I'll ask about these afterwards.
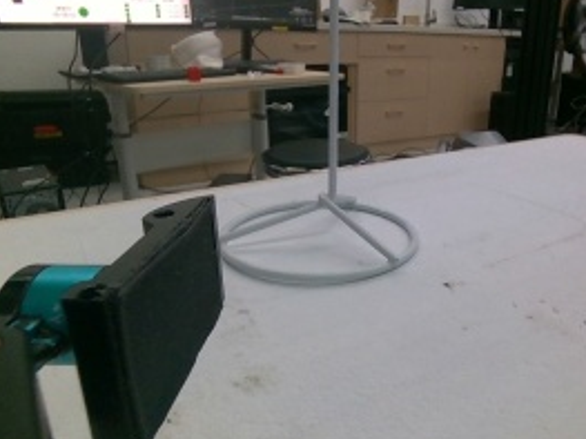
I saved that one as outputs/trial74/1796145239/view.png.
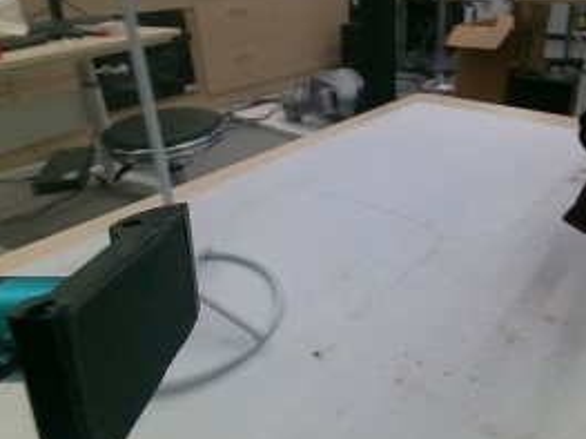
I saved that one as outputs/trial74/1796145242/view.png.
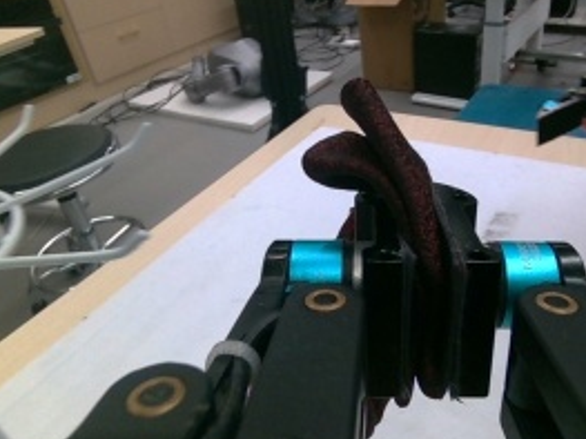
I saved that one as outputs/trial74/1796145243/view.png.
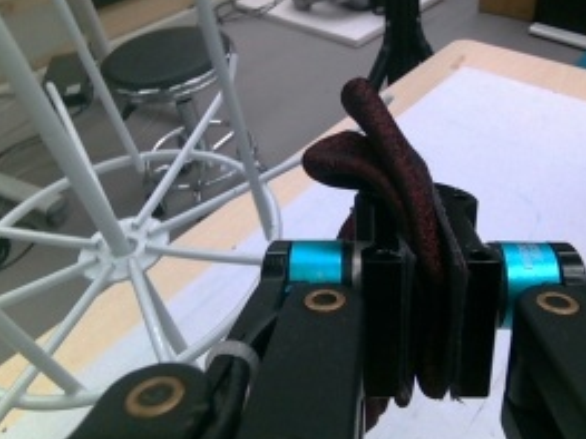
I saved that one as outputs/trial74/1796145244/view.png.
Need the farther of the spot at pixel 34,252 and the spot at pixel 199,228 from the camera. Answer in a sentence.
I think the spot at pixel 34,252.
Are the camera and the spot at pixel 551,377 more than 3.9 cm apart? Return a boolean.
True
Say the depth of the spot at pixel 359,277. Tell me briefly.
About 8 cm.
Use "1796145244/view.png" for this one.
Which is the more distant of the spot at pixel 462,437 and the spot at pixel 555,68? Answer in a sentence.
The spot at pixel 555,68 is more distant.
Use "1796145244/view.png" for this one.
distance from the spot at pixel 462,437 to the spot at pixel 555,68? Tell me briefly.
Around 53 cm, point to point.
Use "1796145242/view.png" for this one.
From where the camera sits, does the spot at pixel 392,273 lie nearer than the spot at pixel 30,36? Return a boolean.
True
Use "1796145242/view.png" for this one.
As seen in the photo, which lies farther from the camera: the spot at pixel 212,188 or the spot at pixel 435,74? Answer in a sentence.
That would be the spot at pixel 435,74.
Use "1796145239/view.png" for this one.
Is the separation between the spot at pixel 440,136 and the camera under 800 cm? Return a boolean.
True
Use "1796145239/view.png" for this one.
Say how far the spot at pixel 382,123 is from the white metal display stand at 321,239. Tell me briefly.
About 291 cm.
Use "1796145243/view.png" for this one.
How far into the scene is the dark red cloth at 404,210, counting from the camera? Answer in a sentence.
The camera is 9 cm from the dark red cloth at 404,210.
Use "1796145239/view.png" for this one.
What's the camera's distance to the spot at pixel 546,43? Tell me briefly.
Looks like 141 cm.
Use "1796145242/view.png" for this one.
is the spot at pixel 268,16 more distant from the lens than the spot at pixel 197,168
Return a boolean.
True
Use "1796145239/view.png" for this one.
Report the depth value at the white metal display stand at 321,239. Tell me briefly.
Approximately 35 cm.
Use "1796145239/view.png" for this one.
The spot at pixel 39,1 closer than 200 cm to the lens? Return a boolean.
True
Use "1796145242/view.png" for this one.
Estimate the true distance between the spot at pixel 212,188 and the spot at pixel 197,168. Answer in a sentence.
It comes to 185 cm.
